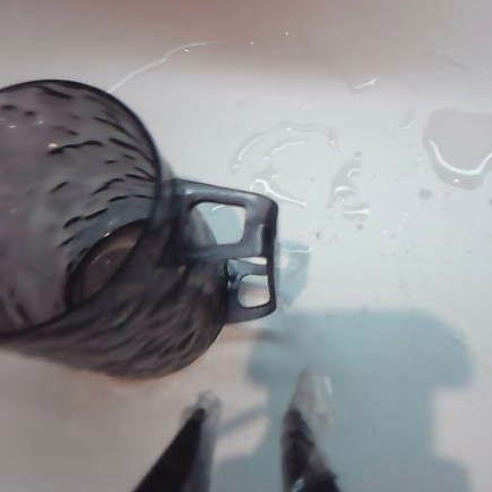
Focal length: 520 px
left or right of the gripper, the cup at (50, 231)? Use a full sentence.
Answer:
To center on the cup at (50, 231), the arm must translate left.
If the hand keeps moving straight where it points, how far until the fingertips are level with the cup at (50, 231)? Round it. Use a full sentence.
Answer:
The forward distance from the fingertips along the tool axis to the cup at (50, 231) is 4in.
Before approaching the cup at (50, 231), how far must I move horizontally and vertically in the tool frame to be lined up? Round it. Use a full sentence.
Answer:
To center the cup at (50, 231) on the tool axis, the gripper moves 3in to the left and 1in down.
